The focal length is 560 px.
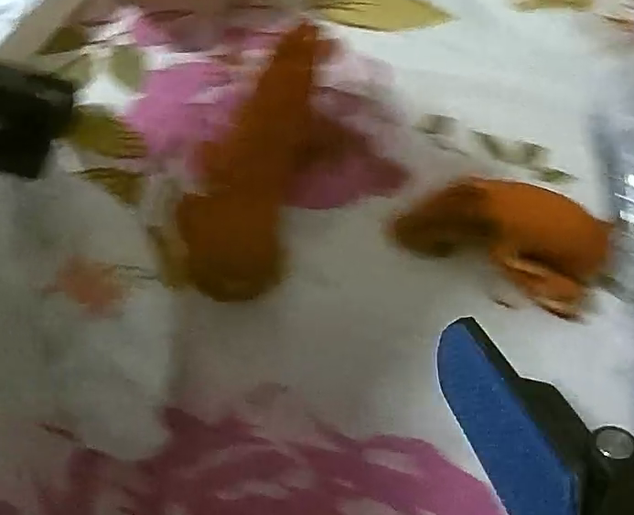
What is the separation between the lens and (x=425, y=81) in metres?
0.18

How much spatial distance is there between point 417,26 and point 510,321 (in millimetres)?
108

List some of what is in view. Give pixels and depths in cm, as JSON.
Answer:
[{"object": "white tissue wad", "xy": [112, 351], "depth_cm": 14.5}]

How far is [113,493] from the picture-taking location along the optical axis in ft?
0.43

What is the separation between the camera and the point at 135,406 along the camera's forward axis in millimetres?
140

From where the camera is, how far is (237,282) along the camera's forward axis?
0.491 ft

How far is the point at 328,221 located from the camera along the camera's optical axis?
16.4 cm

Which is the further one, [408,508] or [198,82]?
[198,82]

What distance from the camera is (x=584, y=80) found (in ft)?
0.61

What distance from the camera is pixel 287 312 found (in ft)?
0.50

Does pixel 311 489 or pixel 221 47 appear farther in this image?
pixel 221 47

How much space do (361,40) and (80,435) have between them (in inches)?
6.15

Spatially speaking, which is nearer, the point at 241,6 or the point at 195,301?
the point at 195,301

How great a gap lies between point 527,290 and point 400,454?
0.06 meters

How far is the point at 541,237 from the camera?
0.15m

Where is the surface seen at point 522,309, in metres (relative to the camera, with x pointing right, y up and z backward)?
(0.060, -0.016, -0.156)

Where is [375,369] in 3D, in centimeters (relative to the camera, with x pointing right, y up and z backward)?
(1.6, -3.0, -14.9)

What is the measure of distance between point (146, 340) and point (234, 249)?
35 mm
